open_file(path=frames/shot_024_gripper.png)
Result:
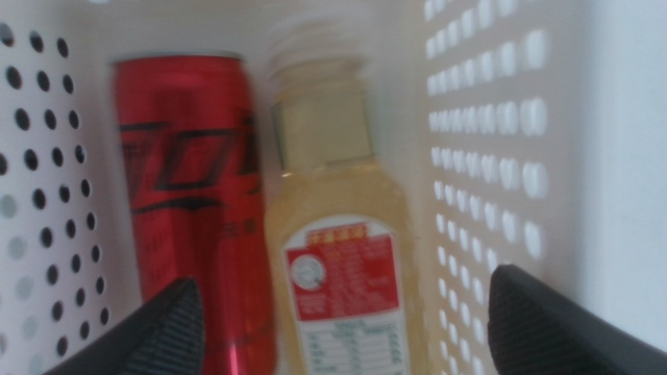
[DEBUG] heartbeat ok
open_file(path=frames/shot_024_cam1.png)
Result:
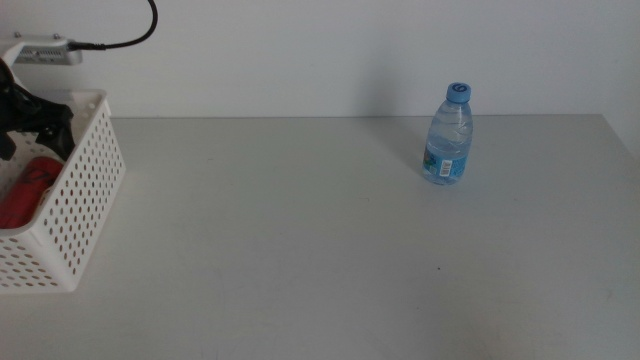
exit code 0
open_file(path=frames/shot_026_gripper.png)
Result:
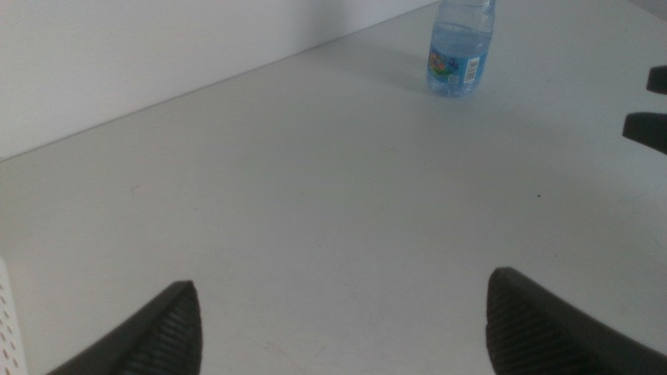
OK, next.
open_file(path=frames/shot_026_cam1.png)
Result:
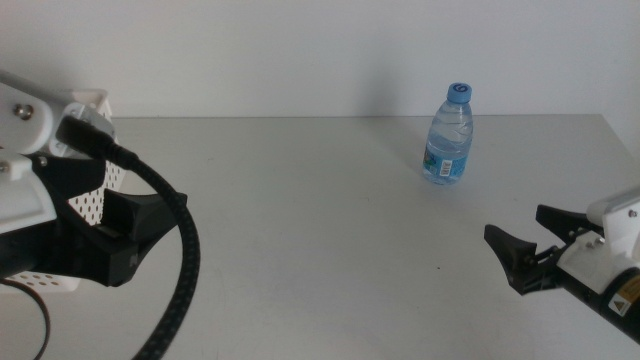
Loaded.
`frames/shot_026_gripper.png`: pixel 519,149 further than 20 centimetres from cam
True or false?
True
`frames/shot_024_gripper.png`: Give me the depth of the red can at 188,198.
The red can at 188,198 has a depth from the camera of 17.3 centimetres.
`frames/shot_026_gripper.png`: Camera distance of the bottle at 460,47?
As far as I can tell, the bottle at 460,47 is 52.4 centimetres from the camera.
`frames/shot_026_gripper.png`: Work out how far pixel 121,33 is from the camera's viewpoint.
The depth of pixel 121,33 is 51.3 centimetres.
